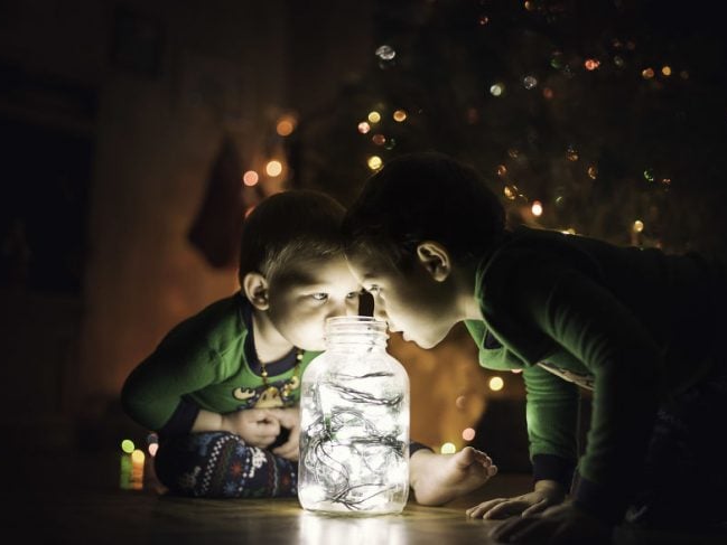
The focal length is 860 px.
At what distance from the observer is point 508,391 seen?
215 centimetres

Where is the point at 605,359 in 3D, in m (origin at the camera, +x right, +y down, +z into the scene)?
(0.25, 0.09, 0.90)

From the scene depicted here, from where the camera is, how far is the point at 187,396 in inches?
57.4

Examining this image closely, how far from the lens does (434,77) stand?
2.05 metres

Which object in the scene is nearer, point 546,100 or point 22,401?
point 546,100

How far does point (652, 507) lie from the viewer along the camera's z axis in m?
1.09

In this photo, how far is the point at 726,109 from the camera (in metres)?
1.71

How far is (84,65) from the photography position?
11.7ft

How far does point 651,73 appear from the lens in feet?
5.93

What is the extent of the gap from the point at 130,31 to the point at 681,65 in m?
2.70

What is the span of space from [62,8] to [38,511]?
286cm

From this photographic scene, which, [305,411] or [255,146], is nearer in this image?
[305,411]

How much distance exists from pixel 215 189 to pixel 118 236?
1.64 feet

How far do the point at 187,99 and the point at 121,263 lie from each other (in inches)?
33.7

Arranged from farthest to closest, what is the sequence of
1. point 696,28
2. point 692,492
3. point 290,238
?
point 696,28, point 290,238, point 692,492

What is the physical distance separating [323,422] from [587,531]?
438mm

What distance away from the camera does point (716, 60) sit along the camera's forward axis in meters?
1.71

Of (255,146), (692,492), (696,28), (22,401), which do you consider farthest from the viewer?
(255,146)

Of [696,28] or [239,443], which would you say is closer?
[239,443]

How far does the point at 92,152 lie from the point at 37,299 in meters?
0.72

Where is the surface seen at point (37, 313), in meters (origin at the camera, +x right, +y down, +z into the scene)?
(-1.24, 0.16, 3.24)

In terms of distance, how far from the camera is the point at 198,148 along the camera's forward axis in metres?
4.09

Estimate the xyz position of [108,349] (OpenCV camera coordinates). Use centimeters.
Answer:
(-110, 33, 370)
